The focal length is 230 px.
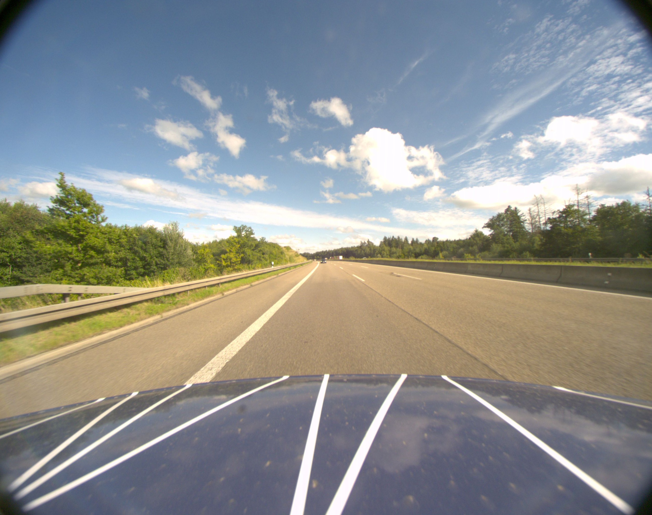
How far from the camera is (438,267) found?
22350mm

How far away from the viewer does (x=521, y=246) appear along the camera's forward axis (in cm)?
7345

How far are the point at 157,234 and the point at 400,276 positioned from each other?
4012 cm

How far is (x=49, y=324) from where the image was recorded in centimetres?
449

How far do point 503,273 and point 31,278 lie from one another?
1621 inches

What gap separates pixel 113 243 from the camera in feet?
38.8

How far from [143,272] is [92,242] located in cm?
3142

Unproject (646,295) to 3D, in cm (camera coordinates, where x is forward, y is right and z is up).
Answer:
(758, 1057, -117)

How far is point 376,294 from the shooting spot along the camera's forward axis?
9.65 m

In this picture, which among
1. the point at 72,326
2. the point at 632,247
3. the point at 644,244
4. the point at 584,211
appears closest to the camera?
the point at 72,326

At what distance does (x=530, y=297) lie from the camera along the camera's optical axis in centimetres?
803

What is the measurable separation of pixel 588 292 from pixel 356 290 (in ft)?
28.8

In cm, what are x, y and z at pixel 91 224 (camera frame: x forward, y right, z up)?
(1139, -1175, 178)

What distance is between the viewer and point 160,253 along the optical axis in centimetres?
3753

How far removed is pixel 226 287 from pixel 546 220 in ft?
309

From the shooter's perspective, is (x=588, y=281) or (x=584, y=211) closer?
(x=588, y=281)

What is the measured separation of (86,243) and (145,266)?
3282 centimetres

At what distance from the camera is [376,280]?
15.4m

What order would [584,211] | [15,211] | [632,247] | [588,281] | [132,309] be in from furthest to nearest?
[584,211] > [632,247] > [15,211] > [588,281] > [132,309]

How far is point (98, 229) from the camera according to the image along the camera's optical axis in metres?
11.3

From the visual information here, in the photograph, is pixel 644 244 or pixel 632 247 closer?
pixel 644 244

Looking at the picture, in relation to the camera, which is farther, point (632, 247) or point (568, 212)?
point (568, 212)

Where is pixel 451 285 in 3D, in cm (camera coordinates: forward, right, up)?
(1161, 632, -128)
